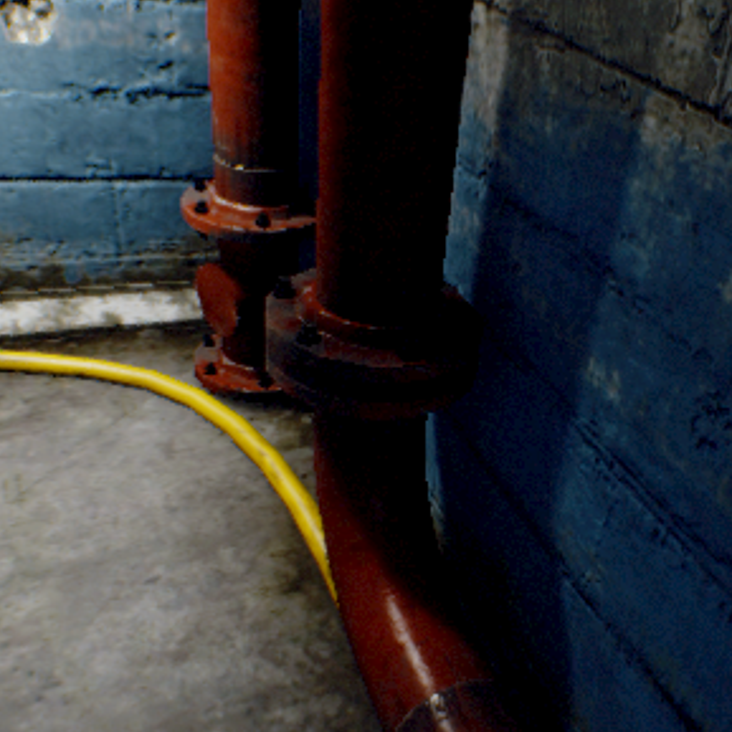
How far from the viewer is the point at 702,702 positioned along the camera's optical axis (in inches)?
50.5

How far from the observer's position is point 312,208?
2966 mm

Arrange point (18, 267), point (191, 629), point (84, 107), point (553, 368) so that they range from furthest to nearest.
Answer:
point (18, 267), point (84, 107), point (191, 629), point (553, 368)

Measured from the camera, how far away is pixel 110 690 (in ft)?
7.05

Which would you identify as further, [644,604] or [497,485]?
[497,485]

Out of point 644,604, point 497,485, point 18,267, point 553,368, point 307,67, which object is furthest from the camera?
point 18,267

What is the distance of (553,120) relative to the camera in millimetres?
1524

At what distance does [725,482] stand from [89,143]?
2.84 metres

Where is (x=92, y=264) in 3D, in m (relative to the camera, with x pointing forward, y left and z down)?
(3.58, 1.04, -0.39)

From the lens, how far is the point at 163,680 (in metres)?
2.17

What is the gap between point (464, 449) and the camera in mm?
2102

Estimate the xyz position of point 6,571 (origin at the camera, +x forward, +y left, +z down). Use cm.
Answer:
(249, 96, 58)

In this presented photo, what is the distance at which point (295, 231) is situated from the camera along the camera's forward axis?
9.44ft

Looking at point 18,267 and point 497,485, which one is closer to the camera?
point 497,485

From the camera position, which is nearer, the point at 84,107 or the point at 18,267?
the point at 84,107

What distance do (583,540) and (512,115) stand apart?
887 millimetres

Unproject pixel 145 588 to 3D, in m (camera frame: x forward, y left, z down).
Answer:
(2.44, 0.59, 0.64)

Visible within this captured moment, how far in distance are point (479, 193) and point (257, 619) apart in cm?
133

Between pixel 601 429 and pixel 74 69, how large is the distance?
2513mm

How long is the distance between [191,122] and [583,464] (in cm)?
241

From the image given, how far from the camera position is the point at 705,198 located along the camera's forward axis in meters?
1.15

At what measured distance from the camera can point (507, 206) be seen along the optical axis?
5.68ft

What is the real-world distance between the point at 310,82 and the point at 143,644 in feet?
6.17
